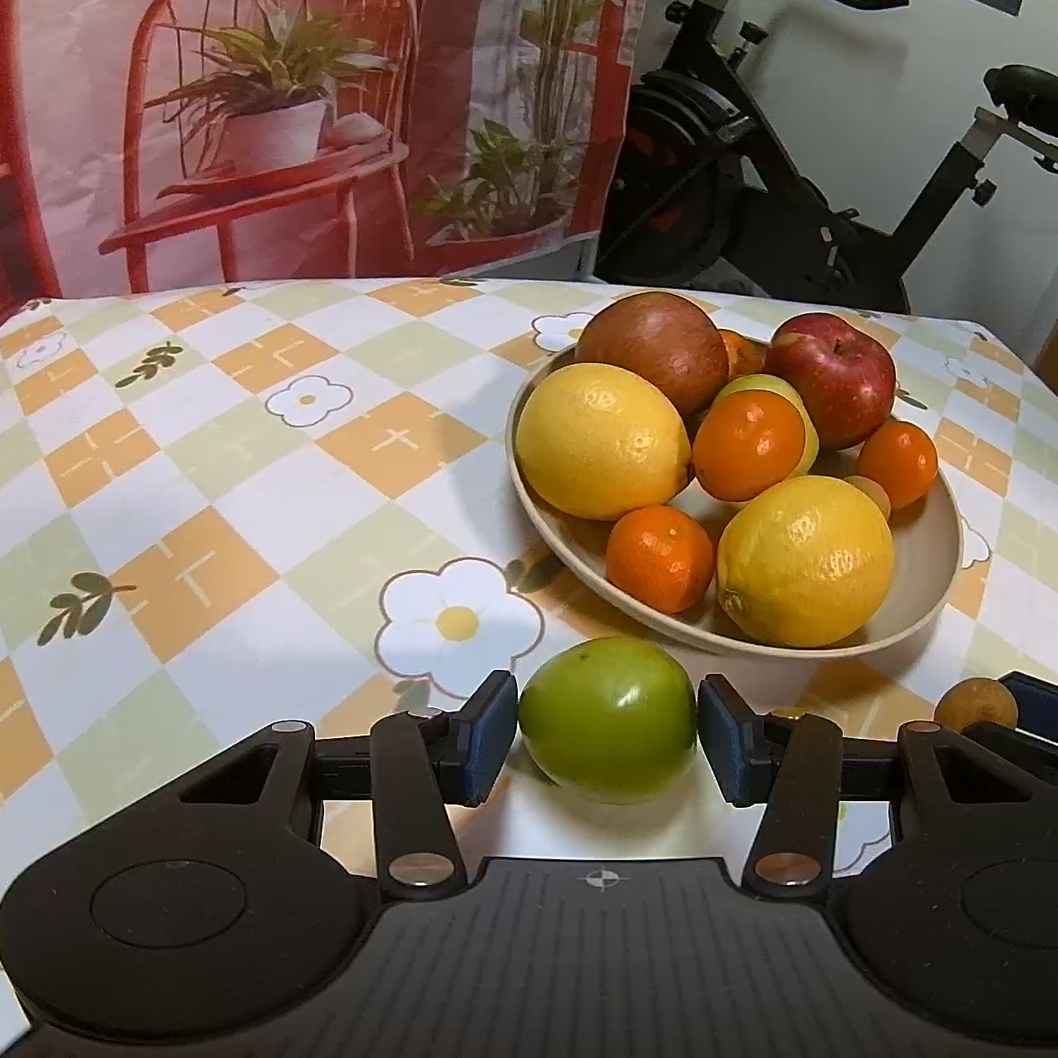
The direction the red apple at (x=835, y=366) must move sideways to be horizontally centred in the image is left.
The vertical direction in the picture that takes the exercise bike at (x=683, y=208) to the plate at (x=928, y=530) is down.
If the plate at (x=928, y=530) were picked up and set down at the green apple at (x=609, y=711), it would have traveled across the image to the left.
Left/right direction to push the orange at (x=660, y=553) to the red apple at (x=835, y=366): right.
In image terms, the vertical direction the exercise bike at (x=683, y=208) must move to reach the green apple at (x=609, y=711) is down.
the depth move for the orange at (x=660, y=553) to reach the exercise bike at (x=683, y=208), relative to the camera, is farther
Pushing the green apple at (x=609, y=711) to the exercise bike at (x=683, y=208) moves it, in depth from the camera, farther
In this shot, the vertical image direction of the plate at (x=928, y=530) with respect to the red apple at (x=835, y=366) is down.
